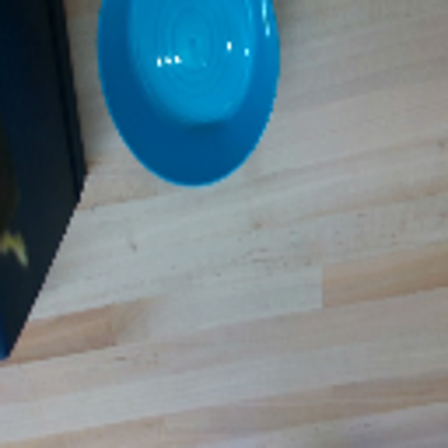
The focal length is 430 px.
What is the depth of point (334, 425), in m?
0.436
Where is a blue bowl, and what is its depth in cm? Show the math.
Pixel: (187, 113)
Endpoints: (106, 92), (274, 92)
Span in the image = 274 - 106 = 168 px
Actual span ≈ 12.1 cm
Distance = focal length · actual span / span in the image = 430 · 12.1 / 168 = 31.0 cm
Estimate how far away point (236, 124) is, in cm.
33.0
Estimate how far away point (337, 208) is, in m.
0.365
